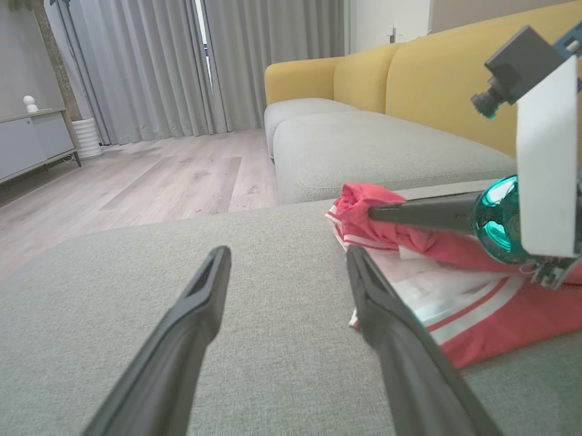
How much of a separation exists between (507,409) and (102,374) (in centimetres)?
26.1

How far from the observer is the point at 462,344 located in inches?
7.31

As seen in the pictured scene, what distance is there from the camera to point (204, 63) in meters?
3.29

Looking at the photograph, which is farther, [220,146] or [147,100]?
[147,100]

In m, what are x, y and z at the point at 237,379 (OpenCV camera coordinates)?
(-0.035, 0.107, 0.188)

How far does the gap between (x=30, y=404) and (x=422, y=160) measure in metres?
0.73

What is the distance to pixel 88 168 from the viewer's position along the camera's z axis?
2.49 meters

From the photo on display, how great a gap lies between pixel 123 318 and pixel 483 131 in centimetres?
99.0

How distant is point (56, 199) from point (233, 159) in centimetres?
118.7

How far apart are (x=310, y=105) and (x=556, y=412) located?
204.3 centimetres

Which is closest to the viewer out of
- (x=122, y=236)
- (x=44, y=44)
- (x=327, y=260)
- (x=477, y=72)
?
(x=327, y=260)

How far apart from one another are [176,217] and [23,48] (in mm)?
2511

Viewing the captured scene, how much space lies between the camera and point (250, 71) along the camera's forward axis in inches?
132.28

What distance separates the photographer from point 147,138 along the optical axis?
3535 mm

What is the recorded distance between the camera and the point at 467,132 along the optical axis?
935 millimetres

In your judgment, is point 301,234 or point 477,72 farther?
point 477,72

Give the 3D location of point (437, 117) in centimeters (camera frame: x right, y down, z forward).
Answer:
(53.6, -37.0, 109.6)

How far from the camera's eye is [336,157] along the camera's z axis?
73.7cm

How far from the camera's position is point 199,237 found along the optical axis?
0.37 metres

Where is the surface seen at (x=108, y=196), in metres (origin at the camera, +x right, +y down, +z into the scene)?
(-1.099, -0.130, 1.751)

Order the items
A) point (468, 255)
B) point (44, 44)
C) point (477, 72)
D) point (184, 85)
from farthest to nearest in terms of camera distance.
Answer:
point (184, 85) → point (44, 44) → point (477, 72) → point (468, 255)

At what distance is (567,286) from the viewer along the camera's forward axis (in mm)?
204
